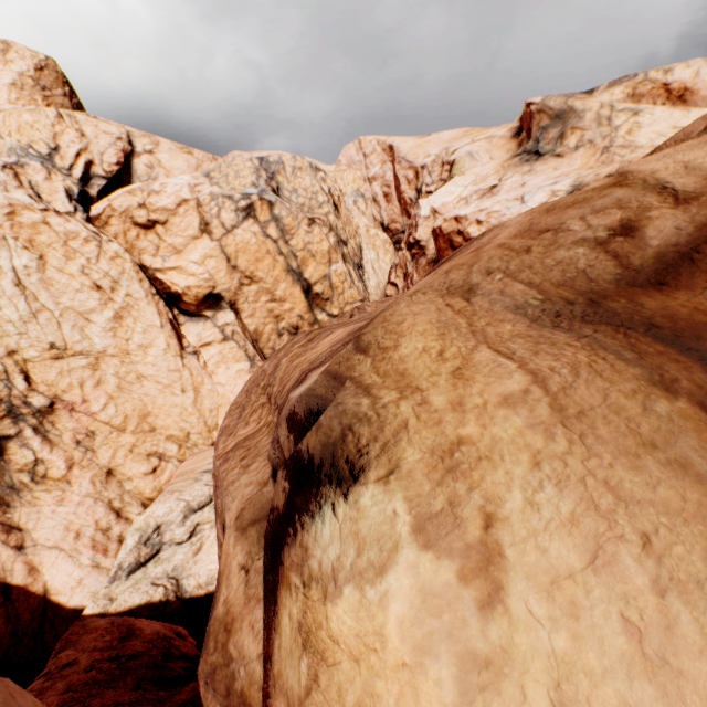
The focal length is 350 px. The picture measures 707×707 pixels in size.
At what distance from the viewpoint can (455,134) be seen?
40.8m

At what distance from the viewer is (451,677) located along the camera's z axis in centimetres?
138

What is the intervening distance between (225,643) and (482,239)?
22.1 feet

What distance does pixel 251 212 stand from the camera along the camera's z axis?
27.7 meters

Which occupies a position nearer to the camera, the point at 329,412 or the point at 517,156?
the point at 329,412

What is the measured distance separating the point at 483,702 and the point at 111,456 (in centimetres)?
2207

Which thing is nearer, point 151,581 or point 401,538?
point 401,538

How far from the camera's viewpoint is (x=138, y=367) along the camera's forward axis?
851 inches

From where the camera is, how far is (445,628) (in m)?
1.48

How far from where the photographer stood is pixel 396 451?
6.90 ft

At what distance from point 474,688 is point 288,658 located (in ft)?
3.23

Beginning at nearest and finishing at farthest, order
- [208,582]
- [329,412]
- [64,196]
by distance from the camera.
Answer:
[329,412] < [208,582] < [64,196]

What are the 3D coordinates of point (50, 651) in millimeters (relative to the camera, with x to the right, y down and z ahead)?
(-10850, 10652, 12648)

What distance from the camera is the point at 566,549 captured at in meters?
1.58

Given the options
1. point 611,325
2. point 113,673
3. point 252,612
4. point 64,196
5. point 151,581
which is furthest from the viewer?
point 64,196

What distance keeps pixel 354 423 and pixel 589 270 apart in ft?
10.3

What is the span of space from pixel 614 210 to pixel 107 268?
26027 millimetres

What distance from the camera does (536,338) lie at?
2932 millimetres

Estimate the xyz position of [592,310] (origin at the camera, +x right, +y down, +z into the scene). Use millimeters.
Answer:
(2167, -385, 3203)

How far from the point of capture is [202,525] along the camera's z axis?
16.8 metres

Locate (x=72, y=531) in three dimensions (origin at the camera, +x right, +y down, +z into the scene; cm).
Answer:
(-1237, 785, 1555)

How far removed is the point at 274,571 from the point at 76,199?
30053mm
